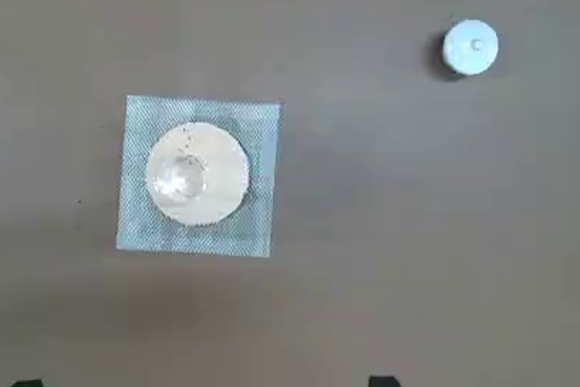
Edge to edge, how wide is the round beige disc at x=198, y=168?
Around 8.1 centimeters across.

